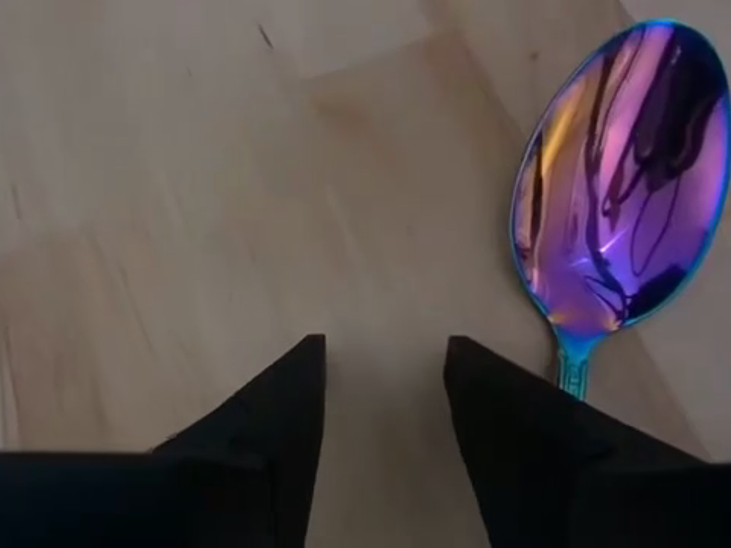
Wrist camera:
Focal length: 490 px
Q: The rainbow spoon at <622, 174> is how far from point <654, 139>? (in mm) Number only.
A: 8
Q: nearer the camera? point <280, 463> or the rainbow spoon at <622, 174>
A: point <280, 463>
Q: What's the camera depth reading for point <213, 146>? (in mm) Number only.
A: 119
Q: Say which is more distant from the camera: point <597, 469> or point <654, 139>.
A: point <654, 139>
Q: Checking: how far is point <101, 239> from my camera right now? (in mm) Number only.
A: 111
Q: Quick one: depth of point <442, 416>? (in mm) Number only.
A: 101
